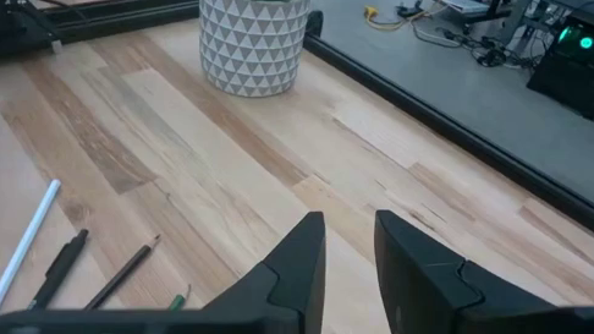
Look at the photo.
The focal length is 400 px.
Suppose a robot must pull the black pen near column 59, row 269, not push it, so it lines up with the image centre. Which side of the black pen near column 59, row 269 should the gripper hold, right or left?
right
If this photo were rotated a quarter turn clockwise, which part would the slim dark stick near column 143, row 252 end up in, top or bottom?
top
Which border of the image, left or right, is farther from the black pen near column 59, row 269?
right
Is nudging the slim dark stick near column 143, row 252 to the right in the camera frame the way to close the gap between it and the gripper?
yes
